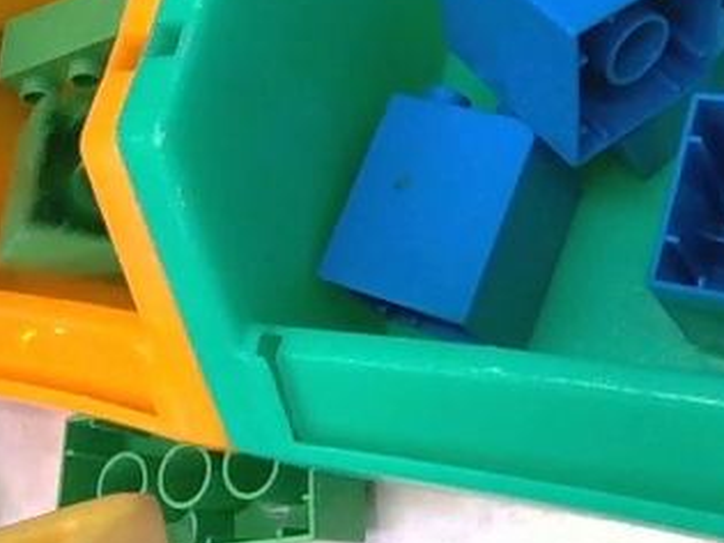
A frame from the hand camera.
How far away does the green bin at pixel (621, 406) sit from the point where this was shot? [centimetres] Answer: Close to 12.3 centimetres.
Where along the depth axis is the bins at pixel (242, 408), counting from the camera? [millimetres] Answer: I'd say 158 millimetres.
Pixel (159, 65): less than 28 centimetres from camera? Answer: Yes
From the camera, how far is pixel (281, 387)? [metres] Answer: The camera is 0.152 metres from pixel (281, 387).
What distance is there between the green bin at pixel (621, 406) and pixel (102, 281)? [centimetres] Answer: Around 14.0 centimetres, point to point.
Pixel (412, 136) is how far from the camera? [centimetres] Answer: The camera is 16.8 centimetres from pixel (412, 136).
